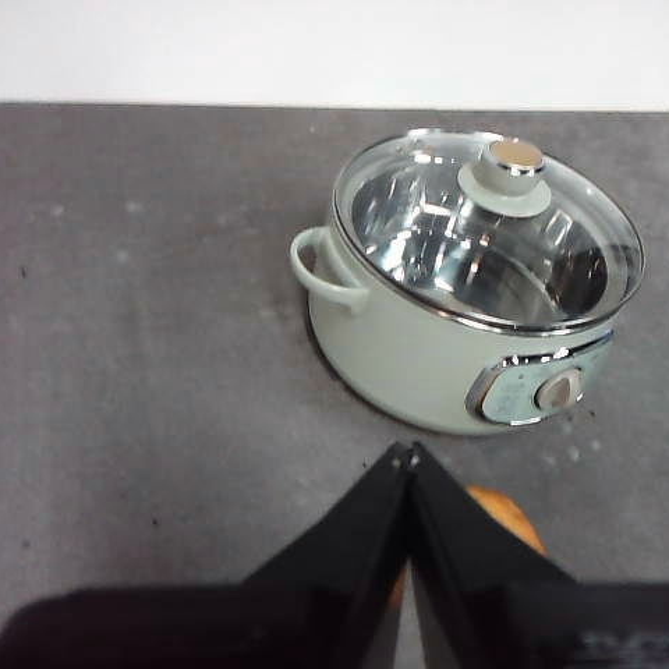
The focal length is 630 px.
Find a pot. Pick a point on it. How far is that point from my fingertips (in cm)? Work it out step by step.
Where the fingertips would meet: pixel (405, 463), depth ~ 13.3 cm
Pot: pixel (424, 356), depth ~ 42.5 cm
Ahead = object depth - fingertip depth = 42.5 - 13.3 = 29.2 cm
Right of the fingertips ~ 1.2 cm
Down from the fingertips ~ -1.3 cm
Straight-line distance = sqrt(ahead**2 + right**2 + down**2) = sqrt(29.2**2 + 1.2**2 + (-1.3)**2) = 29.3 cm
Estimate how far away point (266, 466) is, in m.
0.454
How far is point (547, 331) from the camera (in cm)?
40.9
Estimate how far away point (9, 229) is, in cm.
55.7
